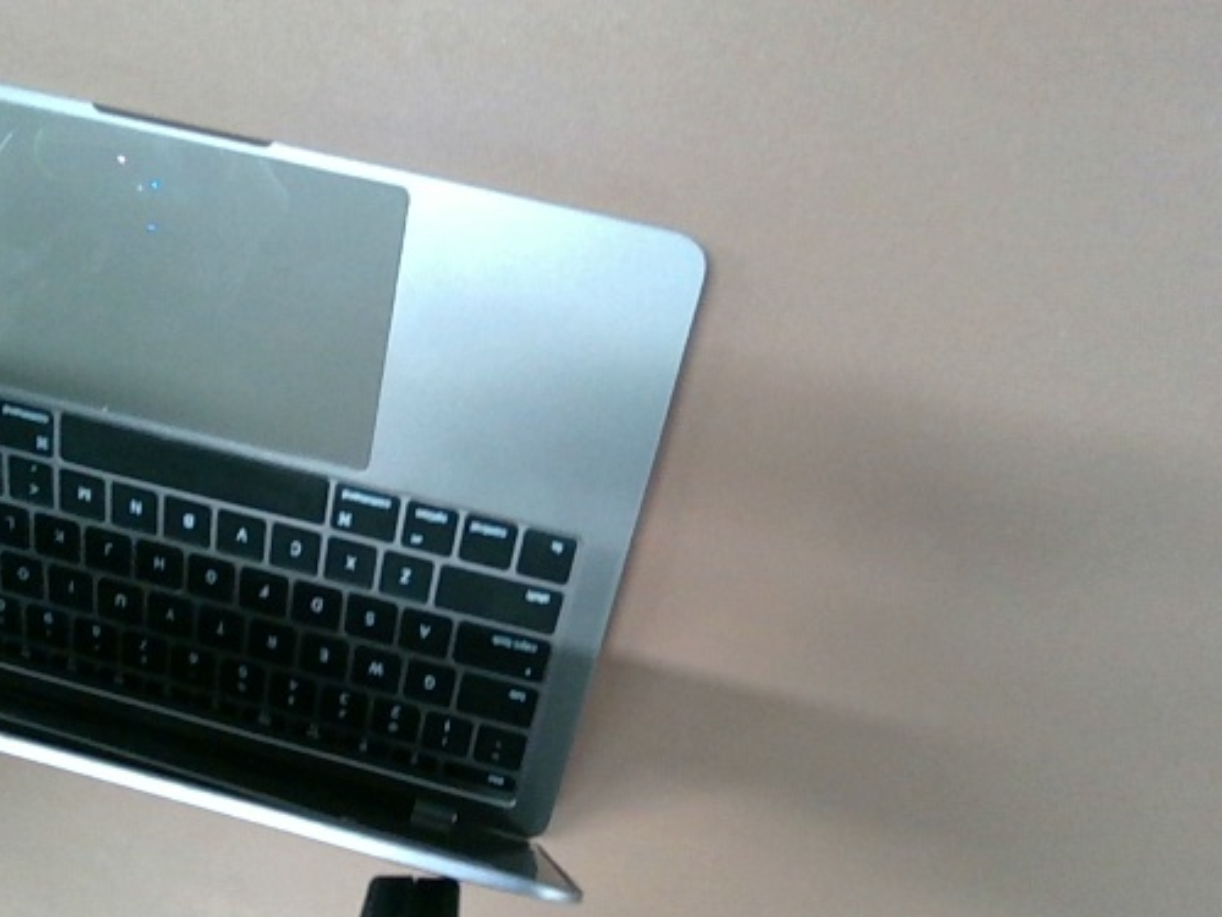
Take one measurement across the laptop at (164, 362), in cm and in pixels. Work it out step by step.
Physical size ≈ 20.5 cm
Opposite edges: (77, 767), (214, 131)
Apparent size = sqrt((214 - 77)^2 + (767 - 131)^2) = 651 px
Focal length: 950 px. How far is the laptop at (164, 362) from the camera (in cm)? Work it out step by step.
Depth = focal length * physical size / apparent size = 950 * 20.5 / 651 = 29.9 cm
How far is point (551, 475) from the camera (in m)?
0.288
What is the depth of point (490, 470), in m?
0.291
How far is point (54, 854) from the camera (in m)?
0.397
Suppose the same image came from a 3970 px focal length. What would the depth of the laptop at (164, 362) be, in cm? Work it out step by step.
Depth = focal length * physical size / apparent size = 3970 * 20.5 / 651 = 125.0 cm
